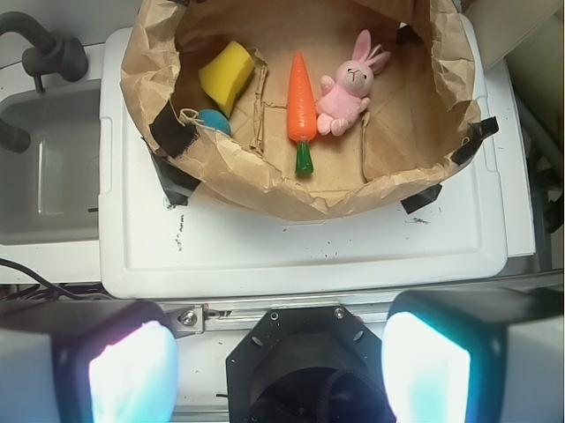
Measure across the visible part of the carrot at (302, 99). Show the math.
True span ≈ 12.5 cm
Endpoints: (302, 55), (302, 176)
Apparent span = 176 - 55 = 121 px
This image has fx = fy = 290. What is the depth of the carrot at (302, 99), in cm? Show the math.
Distance from the camera = focal length × true span / apparent span = 290 × 12.5 / 121 = 30.0 cm
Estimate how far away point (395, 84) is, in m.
0.29
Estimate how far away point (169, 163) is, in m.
0.19
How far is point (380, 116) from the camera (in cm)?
29.6
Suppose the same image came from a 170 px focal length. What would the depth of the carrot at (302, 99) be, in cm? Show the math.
Distance from the camera = focal length × true span / apparent span = 170 × 12.5 / 121 = 17.6 cm
